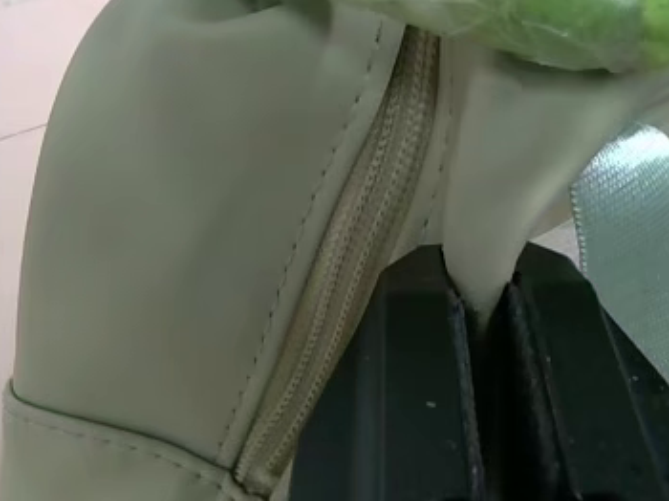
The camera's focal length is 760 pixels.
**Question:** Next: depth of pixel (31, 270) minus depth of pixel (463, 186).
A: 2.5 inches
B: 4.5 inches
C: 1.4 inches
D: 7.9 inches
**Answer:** C

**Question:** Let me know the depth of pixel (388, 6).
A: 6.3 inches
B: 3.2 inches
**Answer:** B

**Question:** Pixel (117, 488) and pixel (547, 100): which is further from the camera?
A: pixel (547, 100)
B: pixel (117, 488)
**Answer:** B

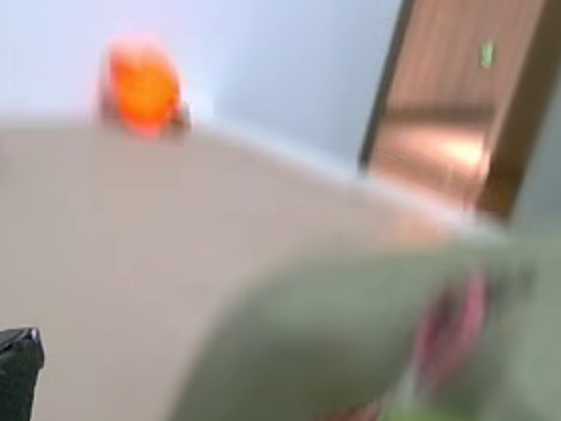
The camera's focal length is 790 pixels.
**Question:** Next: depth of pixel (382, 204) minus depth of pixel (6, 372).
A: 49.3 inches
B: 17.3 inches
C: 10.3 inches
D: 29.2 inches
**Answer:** D

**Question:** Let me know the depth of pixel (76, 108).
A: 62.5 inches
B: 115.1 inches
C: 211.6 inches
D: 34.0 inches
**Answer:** D

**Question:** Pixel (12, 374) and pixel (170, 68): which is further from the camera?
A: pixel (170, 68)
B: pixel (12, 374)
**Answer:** A

